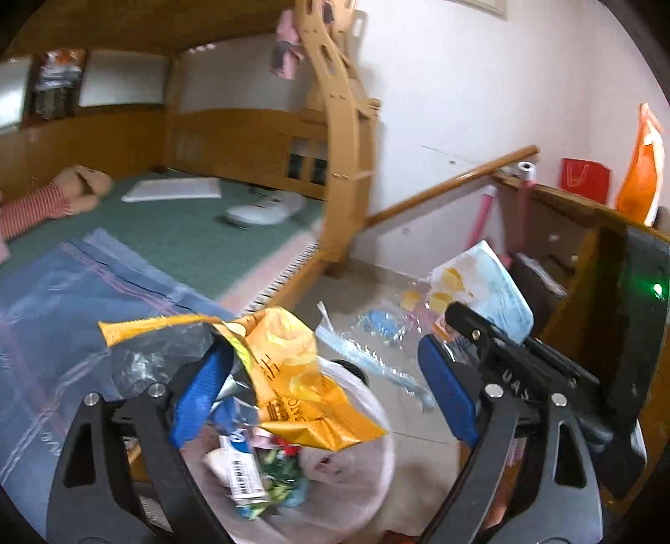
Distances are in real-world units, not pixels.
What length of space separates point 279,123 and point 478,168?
1032 mm

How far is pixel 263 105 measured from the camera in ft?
4.056

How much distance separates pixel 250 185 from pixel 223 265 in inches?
35.74

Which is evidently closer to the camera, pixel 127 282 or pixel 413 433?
pixel 127 282

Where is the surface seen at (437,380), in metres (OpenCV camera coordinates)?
(0.045, 0.045, 0.090)

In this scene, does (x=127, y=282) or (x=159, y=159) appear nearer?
(x=127, y=282)

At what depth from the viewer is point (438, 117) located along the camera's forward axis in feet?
3.312

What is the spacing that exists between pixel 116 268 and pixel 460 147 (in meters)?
1.441

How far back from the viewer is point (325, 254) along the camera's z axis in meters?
0.873

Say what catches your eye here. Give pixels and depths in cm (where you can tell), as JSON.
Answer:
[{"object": "blue striped blanket", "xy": [63, 301]}, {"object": "white liner", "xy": [364, 468], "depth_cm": 25.4}, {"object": "crumpled yellow snack bag", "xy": [293, 377]}]

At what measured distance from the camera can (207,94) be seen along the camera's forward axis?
4.209 ft

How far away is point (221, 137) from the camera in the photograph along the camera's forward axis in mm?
1309

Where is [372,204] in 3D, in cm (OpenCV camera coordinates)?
(24.7, -33.5, 130.4)

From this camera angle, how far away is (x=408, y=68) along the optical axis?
0.942m

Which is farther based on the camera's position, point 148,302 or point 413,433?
point 413,433

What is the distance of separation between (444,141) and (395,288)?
846mm

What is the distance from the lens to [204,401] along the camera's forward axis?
7.8 centimetres

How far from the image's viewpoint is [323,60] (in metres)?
0.608
